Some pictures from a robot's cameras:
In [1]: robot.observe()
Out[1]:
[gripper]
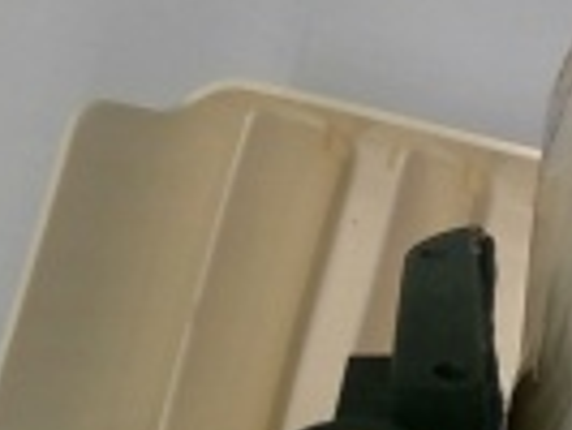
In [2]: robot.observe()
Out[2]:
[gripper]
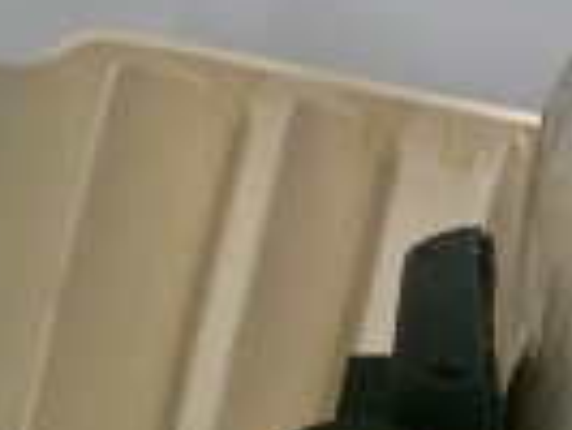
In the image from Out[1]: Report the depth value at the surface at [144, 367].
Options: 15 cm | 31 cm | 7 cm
31 cm
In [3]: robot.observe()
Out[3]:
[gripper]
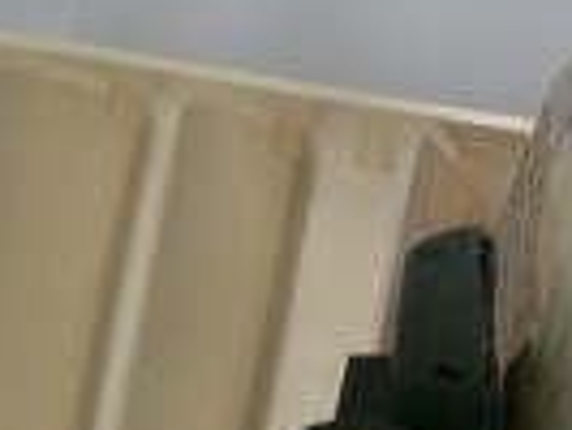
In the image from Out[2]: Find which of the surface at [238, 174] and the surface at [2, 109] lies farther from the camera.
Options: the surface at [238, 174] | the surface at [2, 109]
the surface at [238, 174]
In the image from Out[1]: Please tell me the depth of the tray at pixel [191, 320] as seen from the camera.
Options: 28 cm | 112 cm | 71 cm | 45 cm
28 cm
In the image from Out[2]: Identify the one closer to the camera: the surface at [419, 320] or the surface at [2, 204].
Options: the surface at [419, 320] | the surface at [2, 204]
the surface at [419, 320]
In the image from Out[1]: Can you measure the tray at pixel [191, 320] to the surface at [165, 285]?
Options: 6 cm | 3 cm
3 cm
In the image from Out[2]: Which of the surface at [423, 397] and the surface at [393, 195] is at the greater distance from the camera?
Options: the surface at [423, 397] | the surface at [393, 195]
the surface at [393, 195]
